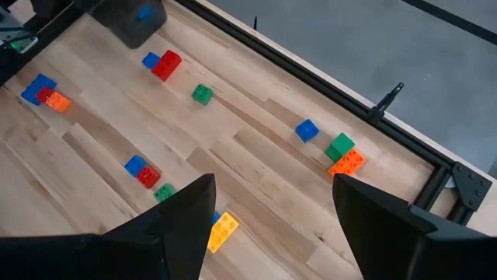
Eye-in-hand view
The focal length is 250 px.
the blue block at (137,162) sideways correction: Left 9.2 inches
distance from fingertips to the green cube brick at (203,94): 17.1 inches
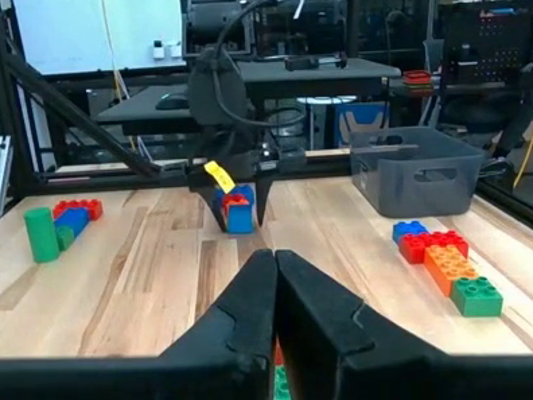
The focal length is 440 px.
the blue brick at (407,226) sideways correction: Right 7.4 inches
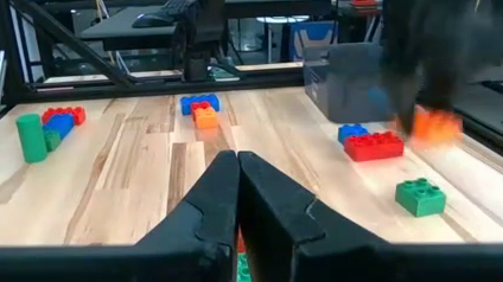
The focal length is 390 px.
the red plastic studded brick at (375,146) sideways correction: Right 7.9 inches
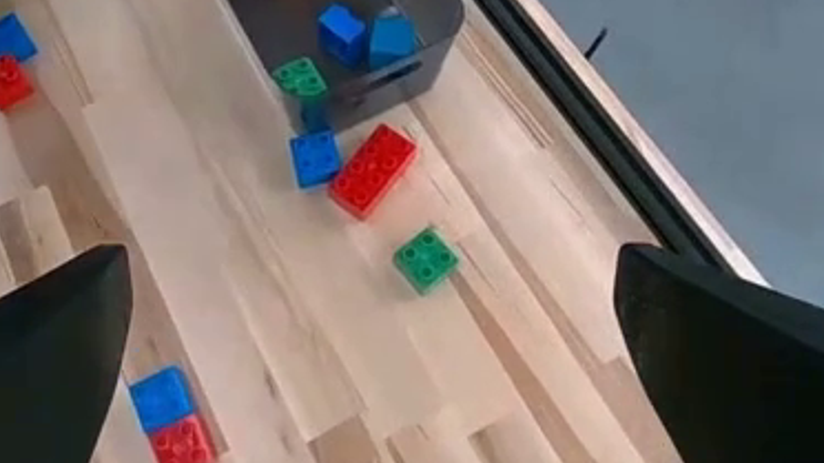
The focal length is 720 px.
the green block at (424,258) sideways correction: Right 2.4 inches
